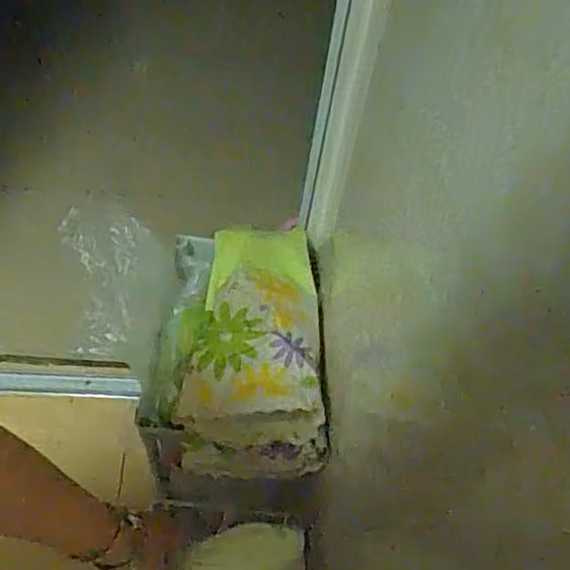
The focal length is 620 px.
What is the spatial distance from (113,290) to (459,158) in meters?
0.41

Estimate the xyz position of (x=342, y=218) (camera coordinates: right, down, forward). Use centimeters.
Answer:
(7.3, -8.3, 82.1)

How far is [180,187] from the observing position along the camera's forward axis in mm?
725

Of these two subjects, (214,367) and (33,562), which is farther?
(33,562)

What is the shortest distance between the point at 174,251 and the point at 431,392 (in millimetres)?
368

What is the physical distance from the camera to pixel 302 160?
692mm

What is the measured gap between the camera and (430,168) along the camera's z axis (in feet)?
2.44

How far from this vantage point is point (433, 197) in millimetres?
762

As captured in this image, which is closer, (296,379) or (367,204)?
(296,379)

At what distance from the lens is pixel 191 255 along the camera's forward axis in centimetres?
79.5

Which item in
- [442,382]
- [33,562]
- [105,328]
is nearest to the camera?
[105,328]

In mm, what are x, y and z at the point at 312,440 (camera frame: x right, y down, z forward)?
(27, 156, 614)

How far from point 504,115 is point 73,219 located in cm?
46.2

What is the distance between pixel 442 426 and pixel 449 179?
29.3cm

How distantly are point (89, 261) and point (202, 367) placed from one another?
178 millimetres

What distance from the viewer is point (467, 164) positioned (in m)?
0.72

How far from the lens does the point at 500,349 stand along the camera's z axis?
746 mm

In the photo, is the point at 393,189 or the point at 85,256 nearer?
the point at 85,256

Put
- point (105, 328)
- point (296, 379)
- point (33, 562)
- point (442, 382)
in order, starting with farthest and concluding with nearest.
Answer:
point (33, 562)
point (442, 382)
point (105, 328)
point (296, 379)

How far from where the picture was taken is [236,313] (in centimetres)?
66.1

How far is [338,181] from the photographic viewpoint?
0.81m

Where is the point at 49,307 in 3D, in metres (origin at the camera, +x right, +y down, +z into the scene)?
(-0.269, 0.026, 0.696)
